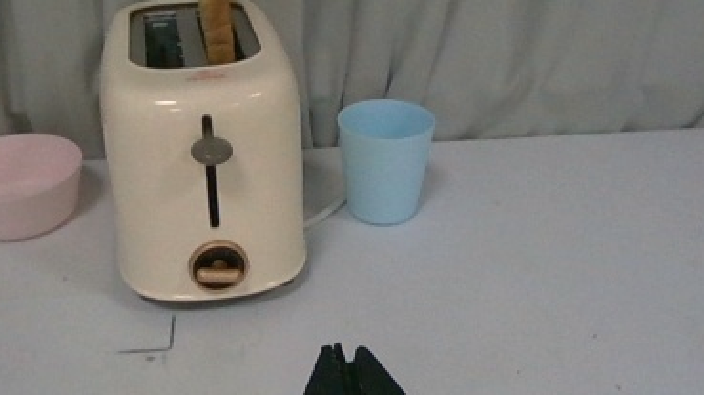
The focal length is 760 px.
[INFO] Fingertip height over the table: 27 centimeters.
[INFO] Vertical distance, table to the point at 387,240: 0 centimeters.
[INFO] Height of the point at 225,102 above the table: 15 centimeters.
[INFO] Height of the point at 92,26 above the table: 14 centimeters.
